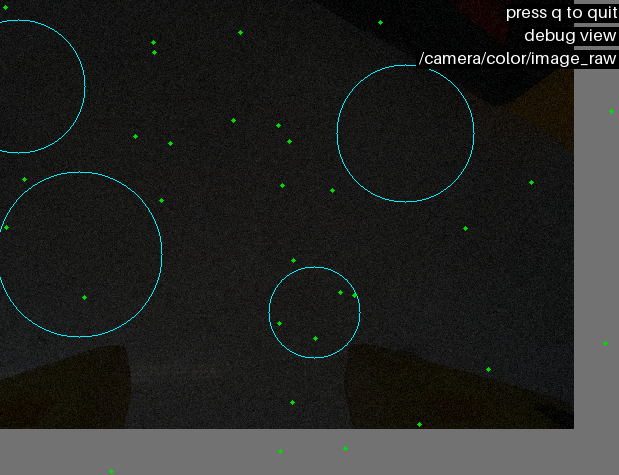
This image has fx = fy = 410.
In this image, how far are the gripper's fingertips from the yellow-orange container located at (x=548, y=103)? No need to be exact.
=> 29cm
